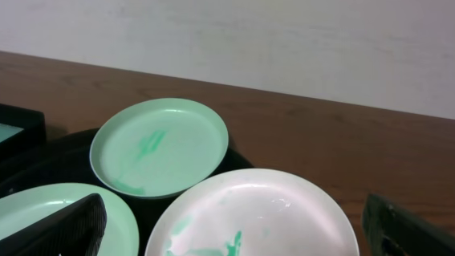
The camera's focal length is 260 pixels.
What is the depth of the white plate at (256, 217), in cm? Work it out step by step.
True size ≈ 18.7 cm
Opposite edges: (160, 217), (347, 217)
Size in pixels = 347 - 160 = 187 px
Depth = focal length · true size / size in pixels = 260 · 18.7 / 187 = 26.0 cm
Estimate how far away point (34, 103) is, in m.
0.496
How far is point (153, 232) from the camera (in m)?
0.250
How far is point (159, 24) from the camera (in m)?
0.600
